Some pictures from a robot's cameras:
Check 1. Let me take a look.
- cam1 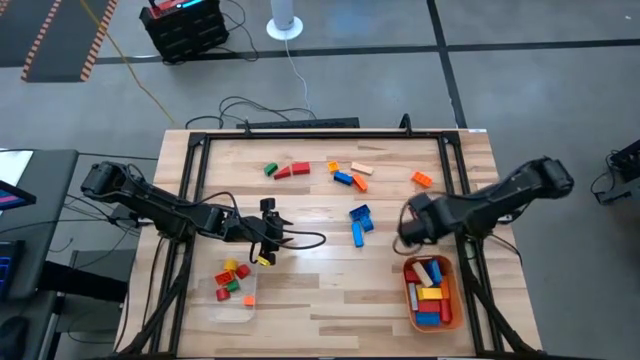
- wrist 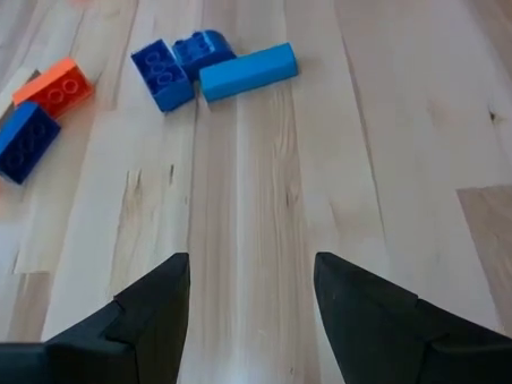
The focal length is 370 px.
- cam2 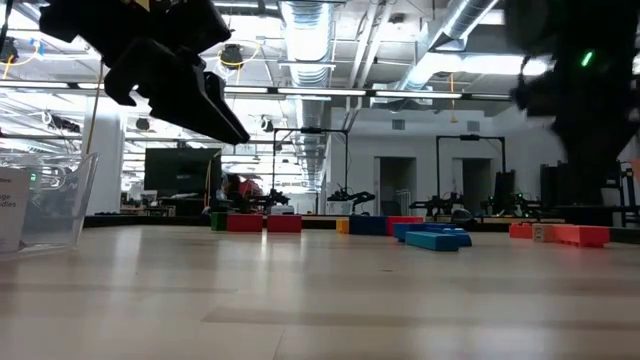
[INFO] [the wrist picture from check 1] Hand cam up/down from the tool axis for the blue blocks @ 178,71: Up
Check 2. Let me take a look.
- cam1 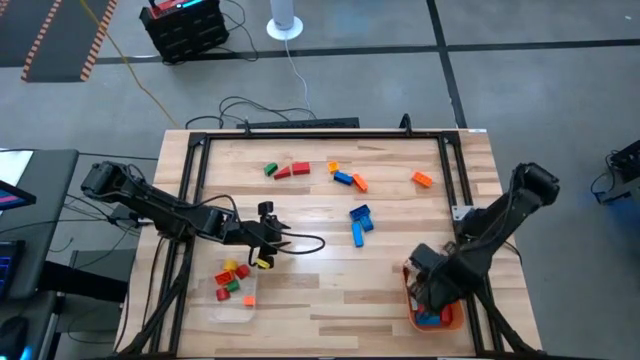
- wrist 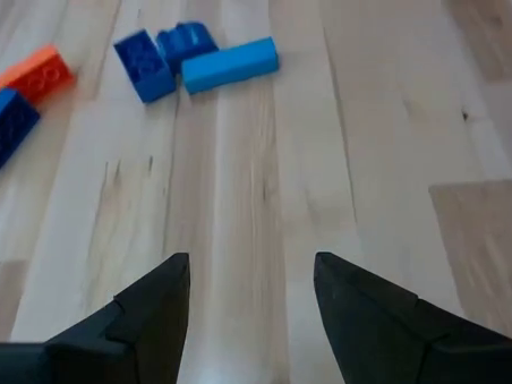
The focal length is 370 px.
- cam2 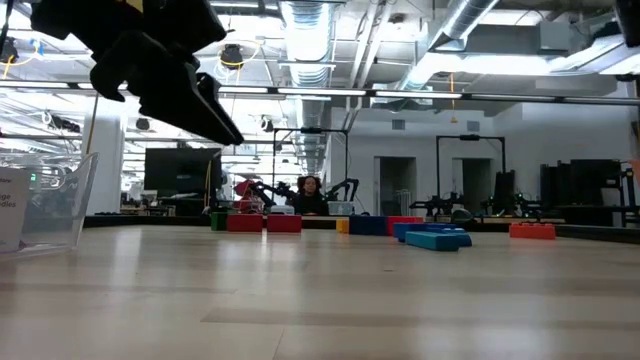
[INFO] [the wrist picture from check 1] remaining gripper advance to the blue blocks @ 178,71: 0.23 metres
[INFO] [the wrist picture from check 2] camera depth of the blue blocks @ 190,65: 0.29 metres
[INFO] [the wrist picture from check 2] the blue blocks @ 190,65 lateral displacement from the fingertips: Left 0.03 metres
